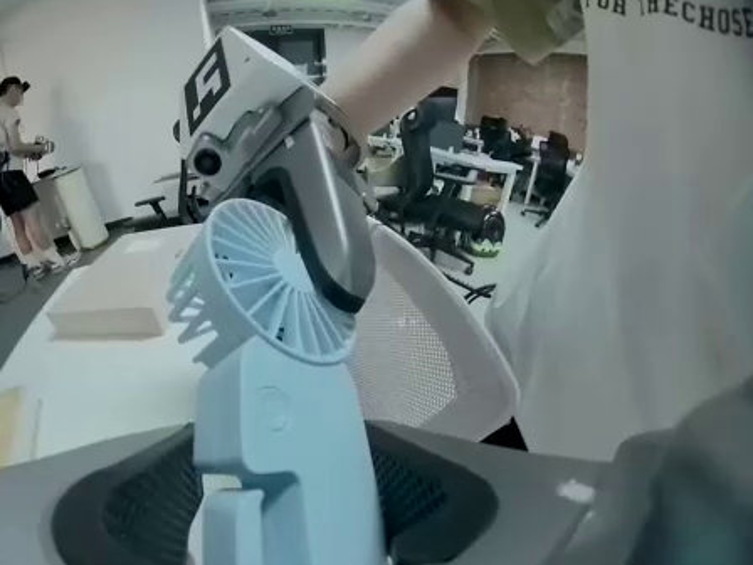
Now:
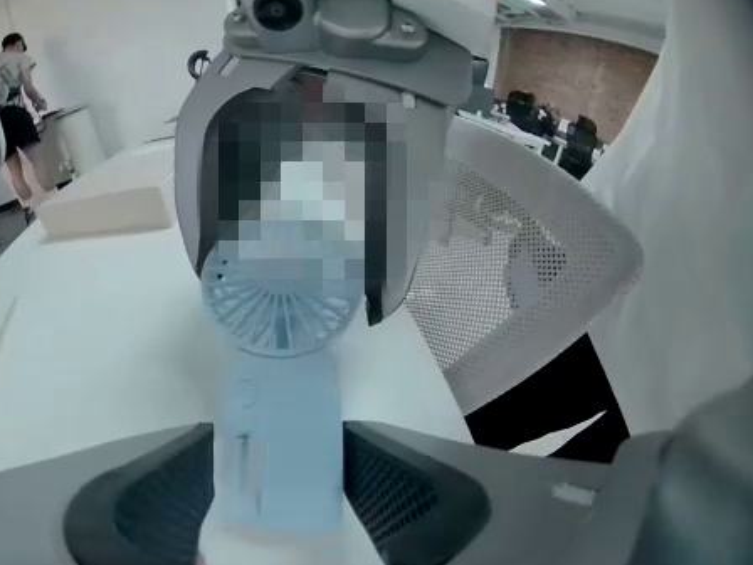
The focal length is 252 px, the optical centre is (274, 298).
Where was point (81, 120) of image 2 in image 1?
[76, 179]
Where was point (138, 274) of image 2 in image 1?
[139, 384]
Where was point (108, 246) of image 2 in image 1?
[111, 351]
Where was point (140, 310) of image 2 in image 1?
[144, 418]
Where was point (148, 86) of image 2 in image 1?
[137, 146]
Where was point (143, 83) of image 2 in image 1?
[133, 143]
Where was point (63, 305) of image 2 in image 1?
[81, 409]
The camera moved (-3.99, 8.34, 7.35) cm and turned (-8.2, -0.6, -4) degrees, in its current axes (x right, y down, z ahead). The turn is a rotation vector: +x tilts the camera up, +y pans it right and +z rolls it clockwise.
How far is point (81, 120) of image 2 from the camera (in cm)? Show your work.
Match in image 1: (76, 179)
Lens distortion: too large to triangulate
Depth by eye ≈ 151.8 cm
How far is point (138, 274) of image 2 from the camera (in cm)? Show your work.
Match in image 1: (139, 384)
Lens distortion: too large to triangulate
Depth by eye ≈ 25.3 cm
